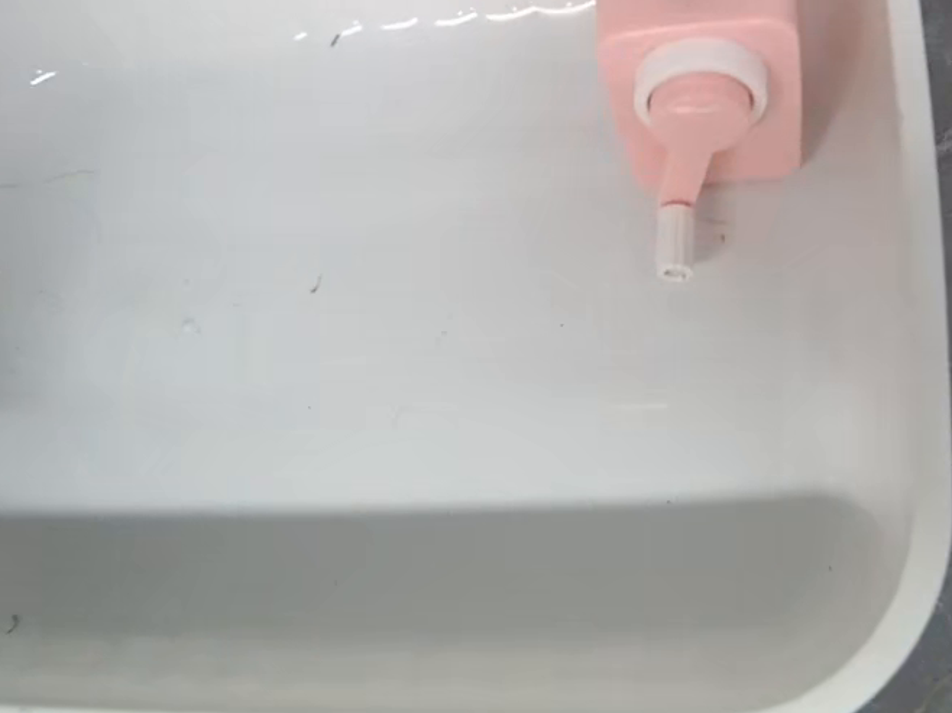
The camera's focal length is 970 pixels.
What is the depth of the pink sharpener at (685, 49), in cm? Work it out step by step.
Real size ≈ 5.1 cm
Edge pixels: (597, 52), (800, 46)
Size in pixels = sqrt((800 - 597)^2 + (52 - 46)^2) = 203 px
Depth = focal length * real size / size in pixels = 970 * 5.1 / 203 = 24.4 cm
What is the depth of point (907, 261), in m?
0.225
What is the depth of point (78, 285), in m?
0.354
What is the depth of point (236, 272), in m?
0.342
